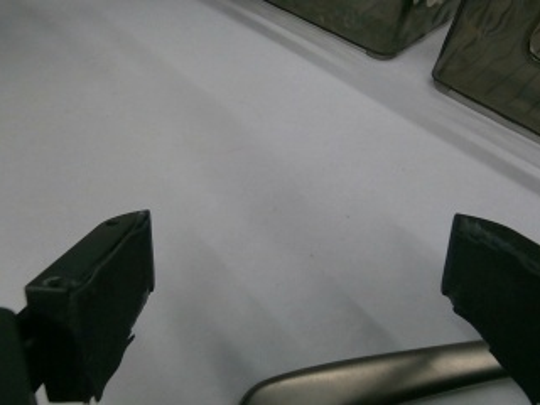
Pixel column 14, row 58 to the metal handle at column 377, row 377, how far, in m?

0.258 m.

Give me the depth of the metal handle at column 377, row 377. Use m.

0.106 m.

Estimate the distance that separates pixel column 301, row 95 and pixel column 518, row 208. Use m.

0.111 m.

